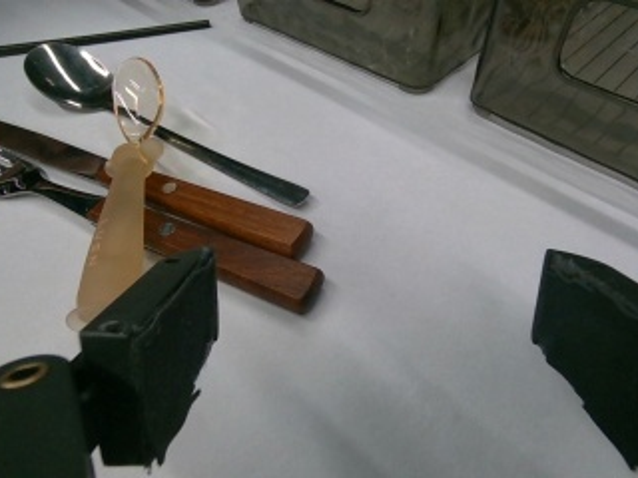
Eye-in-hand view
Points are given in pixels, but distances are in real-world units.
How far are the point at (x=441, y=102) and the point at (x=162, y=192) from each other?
Approx. 13.8 cm.
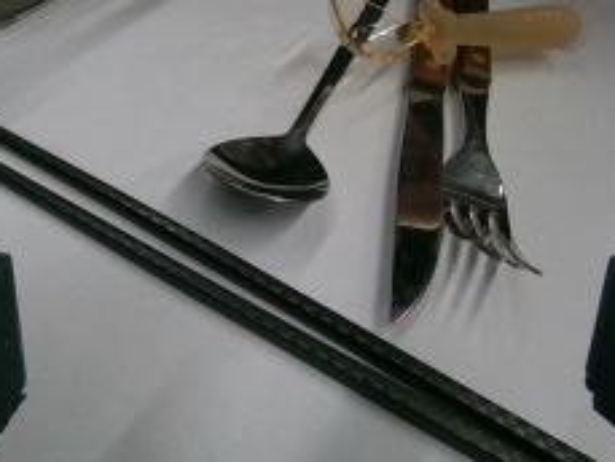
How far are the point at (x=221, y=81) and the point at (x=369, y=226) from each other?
Approx. 7.6 cm.
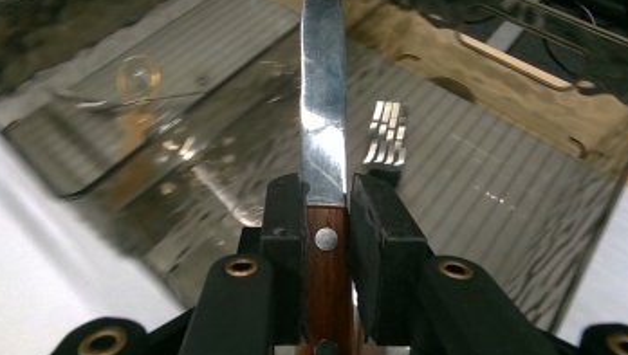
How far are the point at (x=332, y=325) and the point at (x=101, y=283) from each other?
Approx. 18.3 cm.
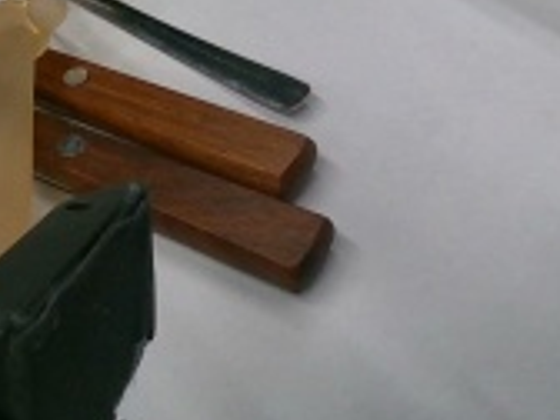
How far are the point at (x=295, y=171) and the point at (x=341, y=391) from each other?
Approx. 4.7 cm.
